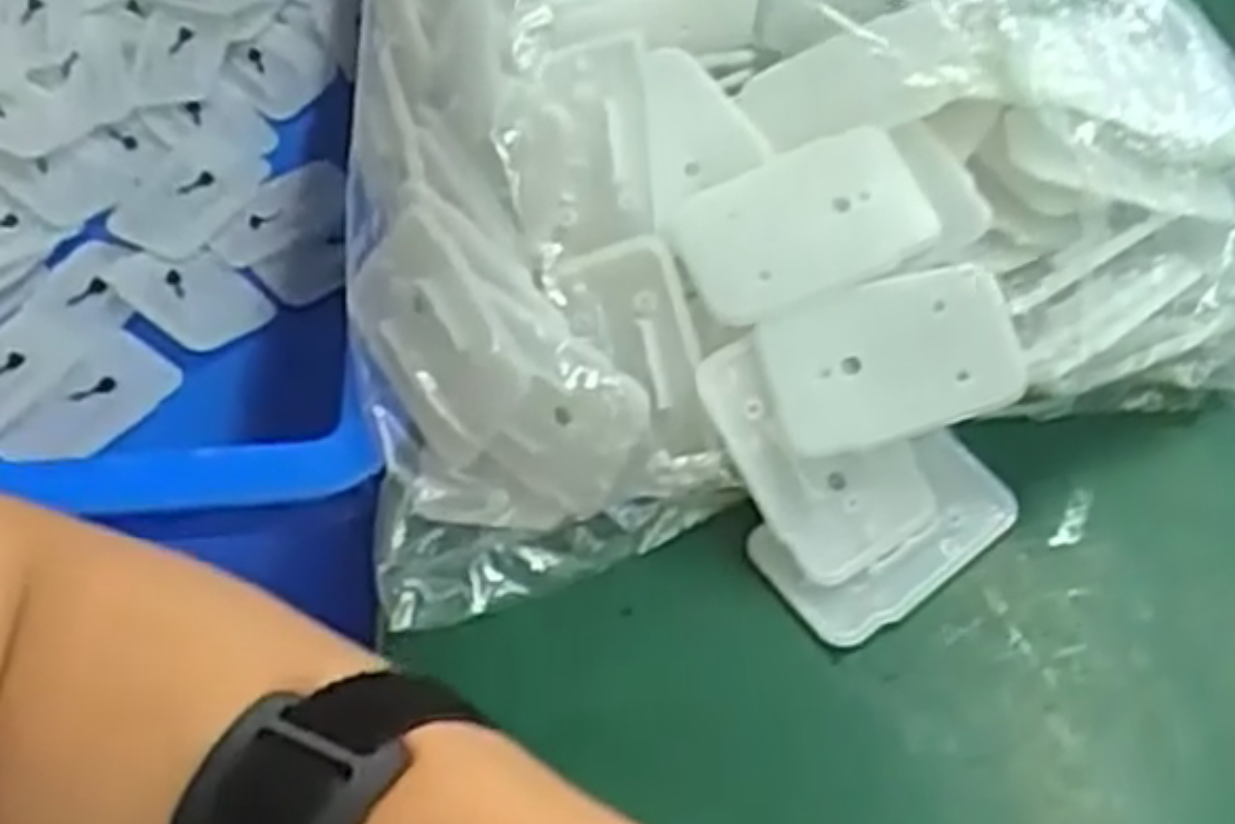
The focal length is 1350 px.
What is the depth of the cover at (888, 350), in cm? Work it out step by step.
Edges: (770, 400), (1012, 322)
Physical size ≈ 6.8 cm
Size in the image = √((1012 − 770)² + (400 − 322)²) = 254 px
Depth = focal length × physical size ÷ size in the image = 1350 × 6.8 ÷ 254 = 36.1 cm
